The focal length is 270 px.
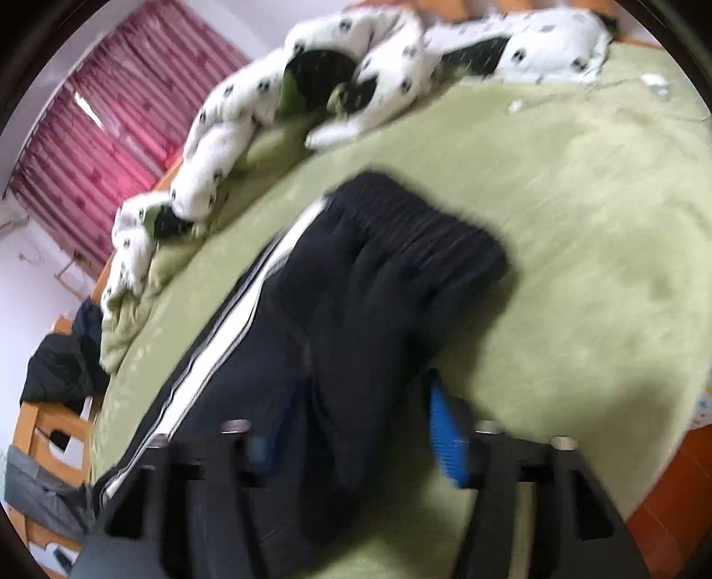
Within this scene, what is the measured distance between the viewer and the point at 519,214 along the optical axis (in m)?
0.16

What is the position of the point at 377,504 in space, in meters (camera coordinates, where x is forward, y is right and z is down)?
(0.112, 0.008, 0.101)

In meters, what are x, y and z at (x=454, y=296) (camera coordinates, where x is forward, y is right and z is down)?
(0.138, 0.048, -0.004)

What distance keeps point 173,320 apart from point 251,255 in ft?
0.87

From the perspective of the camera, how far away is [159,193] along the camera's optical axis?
0.62 meters

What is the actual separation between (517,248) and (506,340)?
0.06 m

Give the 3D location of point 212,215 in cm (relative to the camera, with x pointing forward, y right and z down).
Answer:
(59.9, -37.7, -22.5)

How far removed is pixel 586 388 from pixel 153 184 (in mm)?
2602

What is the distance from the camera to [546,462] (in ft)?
0.19

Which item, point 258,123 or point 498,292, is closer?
point 498,292

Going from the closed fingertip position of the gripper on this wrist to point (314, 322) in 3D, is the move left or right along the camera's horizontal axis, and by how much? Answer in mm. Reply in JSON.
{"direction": "left", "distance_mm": 29}

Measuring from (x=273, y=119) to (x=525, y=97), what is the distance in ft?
1.60

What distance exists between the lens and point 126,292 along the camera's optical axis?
0.66 metres

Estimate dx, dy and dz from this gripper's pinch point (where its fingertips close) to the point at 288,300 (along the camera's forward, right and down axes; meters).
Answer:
(0.049, -0.050, -0.039)

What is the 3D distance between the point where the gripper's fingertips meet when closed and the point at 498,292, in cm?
8.9

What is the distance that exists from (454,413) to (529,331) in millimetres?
69

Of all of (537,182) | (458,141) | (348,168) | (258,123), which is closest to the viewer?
(537,182)

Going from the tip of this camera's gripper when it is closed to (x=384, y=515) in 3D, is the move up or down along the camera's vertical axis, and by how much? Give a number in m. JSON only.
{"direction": "down", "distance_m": 0.068}

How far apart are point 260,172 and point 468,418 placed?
0.65m

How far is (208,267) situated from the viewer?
1.649 feet

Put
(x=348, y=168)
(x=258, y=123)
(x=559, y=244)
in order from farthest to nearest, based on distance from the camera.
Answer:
(x=258, y=123) > (x=348, y=168) > (x=559, y=244)

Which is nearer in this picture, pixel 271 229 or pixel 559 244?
pixel 559 244

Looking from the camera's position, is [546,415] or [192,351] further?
[192,351]

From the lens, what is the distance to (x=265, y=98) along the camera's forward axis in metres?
0.42

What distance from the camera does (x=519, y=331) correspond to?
0.12m

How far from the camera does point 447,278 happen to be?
0.14m

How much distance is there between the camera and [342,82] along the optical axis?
415mm
